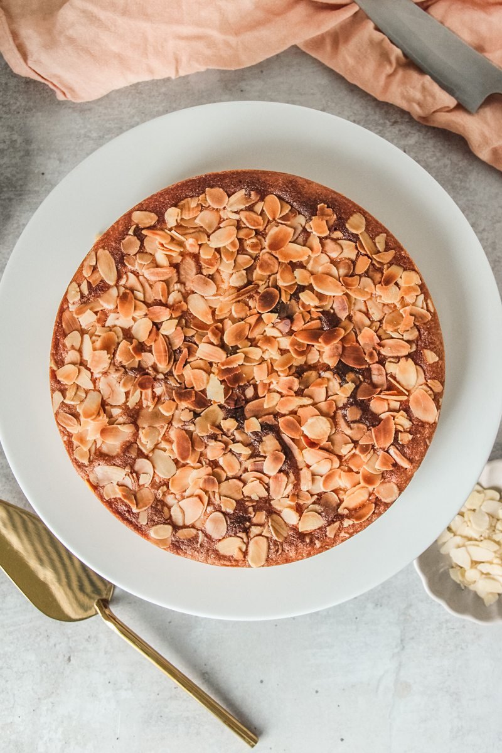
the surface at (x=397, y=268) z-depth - 45.0 cm
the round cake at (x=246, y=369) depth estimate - 45.1 cm
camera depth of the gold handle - 52.2 cm
